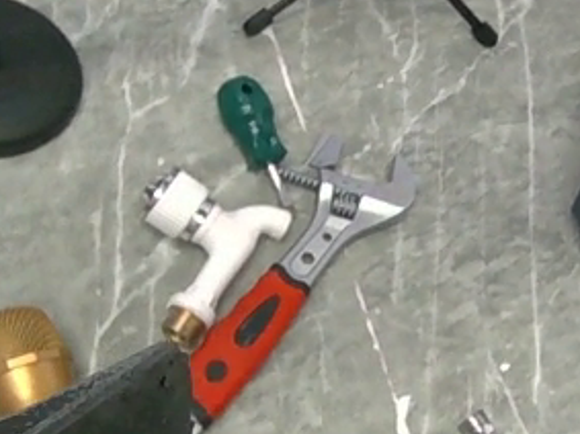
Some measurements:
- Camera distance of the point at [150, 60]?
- 62.6 centimetres
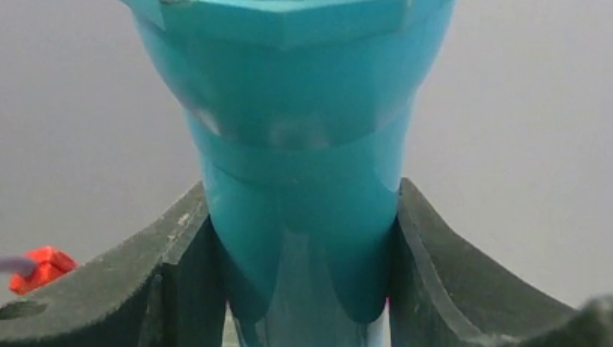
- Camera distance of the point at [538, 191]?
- 56.0 centimetres
